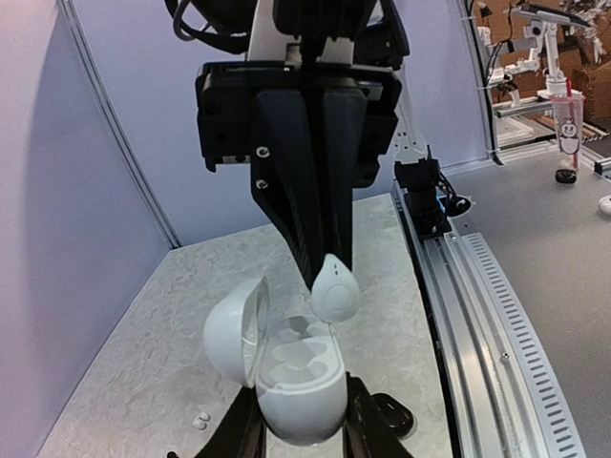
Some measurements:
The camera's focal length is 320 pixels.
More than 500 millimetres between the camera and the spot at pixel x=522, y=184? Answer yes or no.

Yes.

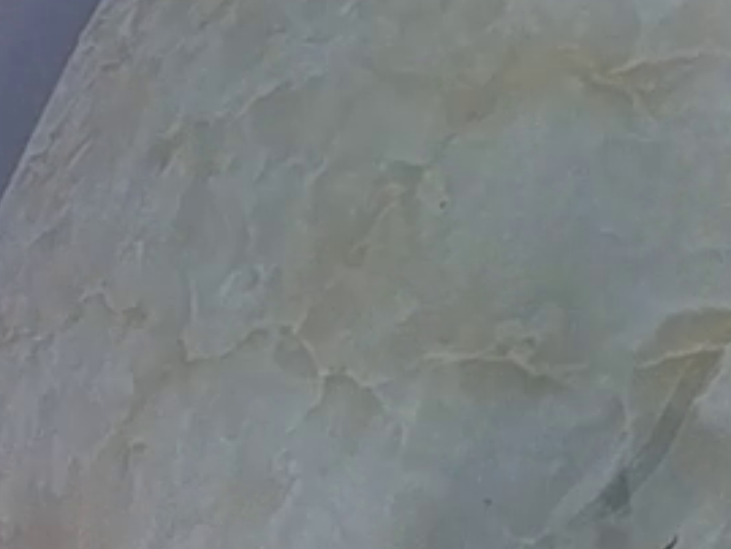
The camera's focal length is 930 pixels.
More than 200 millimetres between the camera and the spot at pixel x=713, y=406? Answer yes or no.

No.

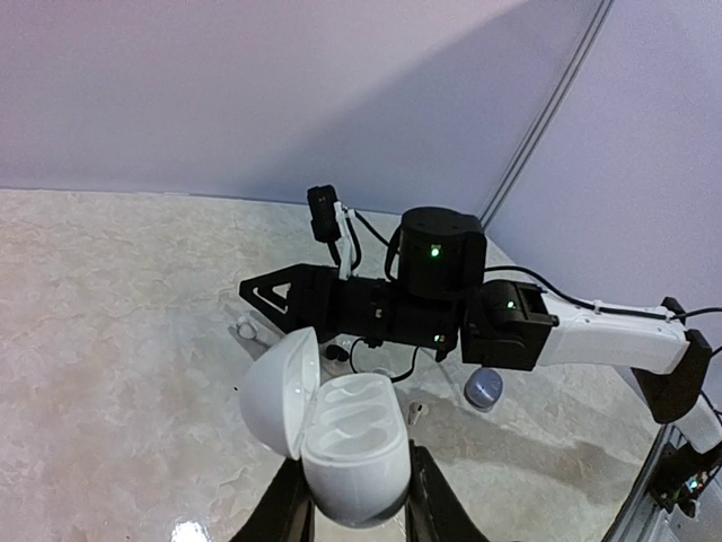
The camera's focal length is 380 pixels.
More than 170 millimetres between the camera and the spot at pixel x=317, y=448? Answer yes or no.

No.

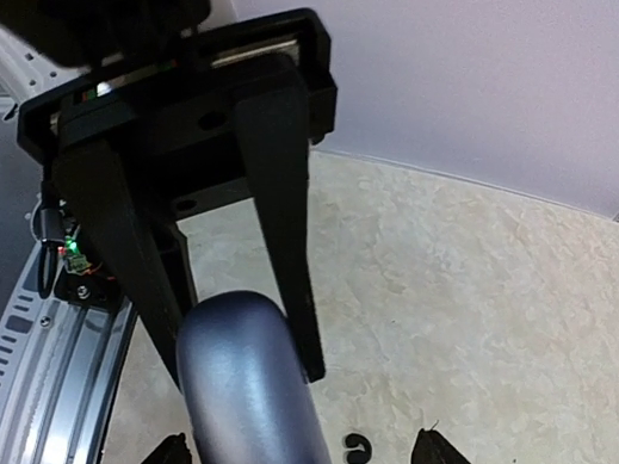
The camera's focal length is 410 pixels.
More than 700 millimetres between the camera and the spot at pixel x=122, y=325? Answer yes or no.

No.

